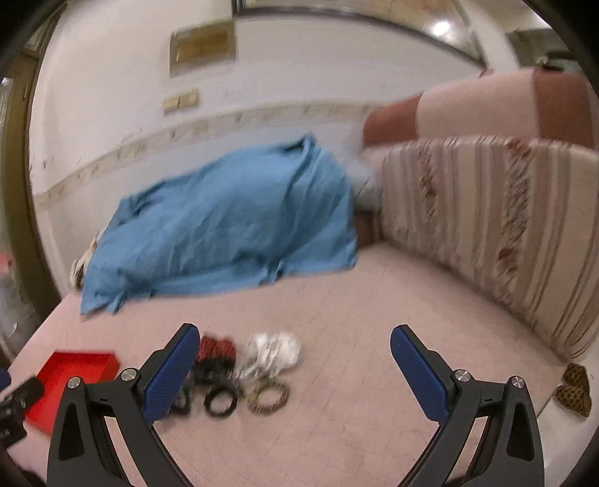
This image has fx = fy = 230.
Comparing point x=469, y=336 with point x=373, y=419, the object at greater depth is point x=469, y=336.
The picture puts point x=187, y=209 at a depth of 65.9 centimeters.
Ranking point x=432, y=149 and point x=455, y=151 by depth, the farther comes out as point x=432, y=149.
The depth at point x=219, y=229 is 62.7 centimeters.
